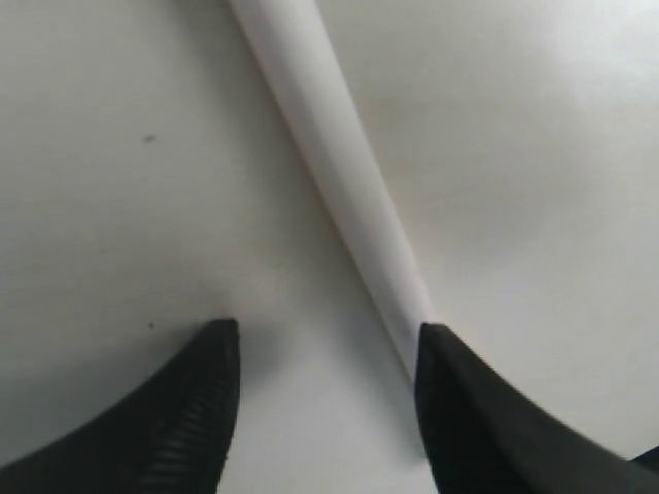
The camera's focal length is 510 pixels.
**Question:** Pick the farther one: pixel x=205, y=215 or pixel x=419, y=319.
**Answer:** pixel x=419, y=319

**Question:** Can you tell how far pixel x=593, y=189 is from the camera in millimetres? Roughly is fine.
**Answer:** 150

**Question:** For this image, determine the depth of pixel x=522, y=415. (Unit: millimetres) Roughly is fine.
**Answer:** 80

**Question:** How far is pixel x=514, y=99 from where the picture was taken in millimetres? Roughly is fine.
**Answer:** 125

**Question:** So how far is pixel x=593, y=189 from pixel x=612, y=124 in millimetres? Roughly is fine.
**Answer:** 19

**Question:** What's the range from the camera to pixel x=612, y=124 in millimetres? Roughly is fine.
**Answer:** 142

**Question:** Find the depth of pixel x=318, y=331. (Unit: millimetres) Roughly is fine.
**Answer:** 127

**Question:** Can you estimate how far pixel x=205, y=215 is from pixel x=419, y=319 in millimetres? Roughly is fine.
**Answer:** 67

